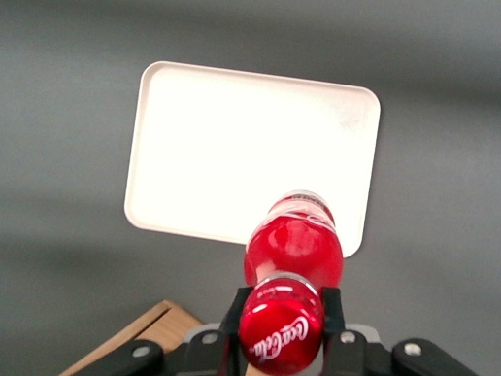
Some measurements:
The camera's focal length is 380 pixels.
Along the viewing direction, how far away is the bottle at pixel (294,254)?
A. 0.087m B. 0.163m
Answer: B.
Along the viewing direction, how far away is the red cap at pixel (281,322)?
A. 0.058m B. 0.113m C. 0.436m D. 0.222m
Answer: B.
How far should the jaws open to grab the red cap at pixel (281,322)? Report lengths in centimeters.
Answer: 2.6cm
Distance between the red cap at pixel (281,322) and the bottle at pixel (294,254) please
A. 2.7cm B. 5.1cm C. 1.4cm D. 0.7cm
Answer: B.
